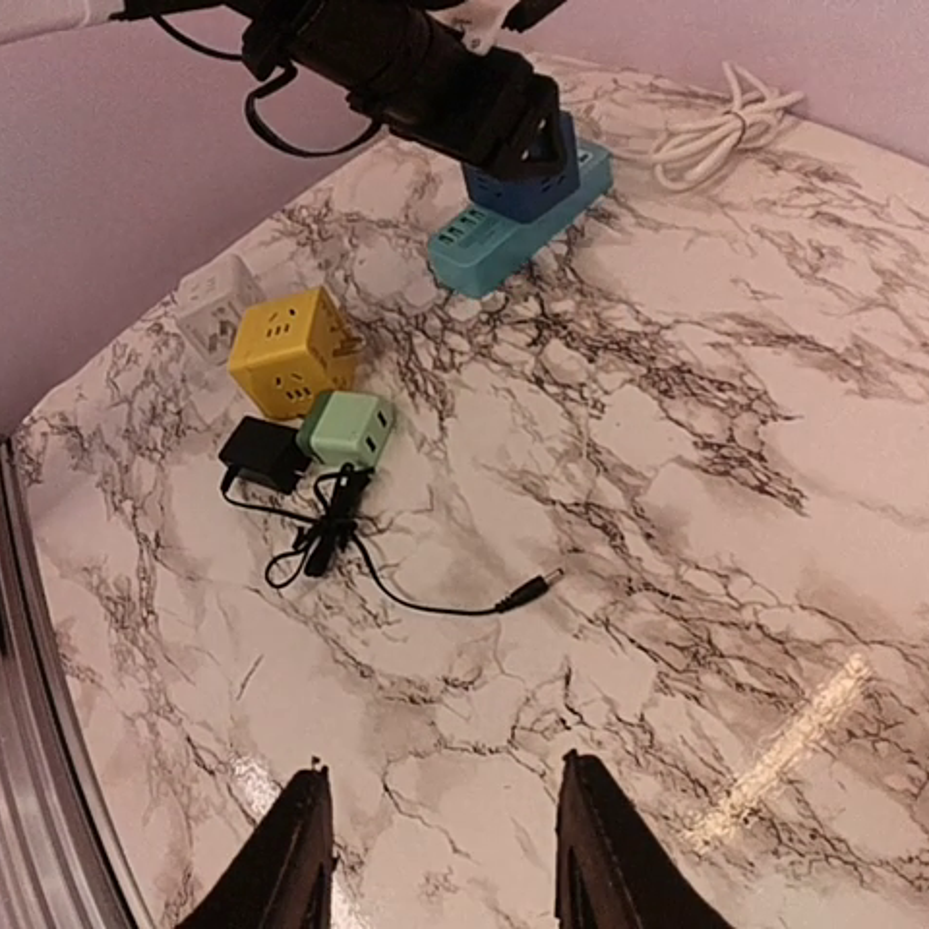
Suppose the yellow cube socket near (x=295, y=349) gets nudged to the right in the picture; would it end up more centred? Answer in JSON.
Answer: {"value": "yes"}
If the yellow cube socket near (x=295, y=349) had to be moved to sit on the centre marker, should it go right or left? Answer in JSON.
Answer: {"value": "right"}
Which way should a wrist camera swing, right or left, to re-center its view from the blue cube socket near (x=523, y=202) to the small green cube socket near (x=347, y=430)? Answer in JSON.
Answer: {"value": "left"}
